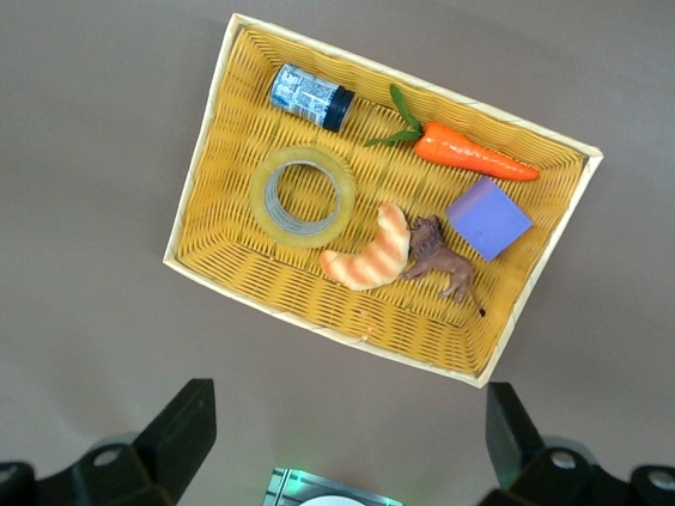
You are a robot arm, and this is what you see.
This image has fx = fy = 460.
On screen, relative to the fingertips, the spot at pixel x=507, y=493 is lower.
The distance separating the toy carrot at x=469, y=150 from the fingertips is 369 millimetres.
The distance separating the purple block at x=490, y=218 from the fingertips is 340 millimetres.
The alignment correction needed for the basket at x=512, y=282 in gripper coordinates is 152 millimetres right and 44 millimetres down.
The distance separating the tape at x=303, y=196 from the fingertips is 400 millimetres.
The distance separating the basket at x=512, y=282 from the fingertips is 373 millimetres.
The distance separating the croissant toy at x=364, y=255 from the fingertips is 369 millimetres.
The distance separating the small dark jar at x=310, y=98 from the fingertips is 360 millimetres.
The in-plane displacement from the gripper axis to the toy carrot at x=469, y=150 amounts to 103 millimetres right and 100 millimetres up.
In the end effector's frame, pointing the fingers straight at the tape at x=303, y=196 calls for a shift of 82 millimetres left and 48 millimetres up.
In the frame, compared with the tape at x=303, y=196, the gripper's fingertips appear lower.
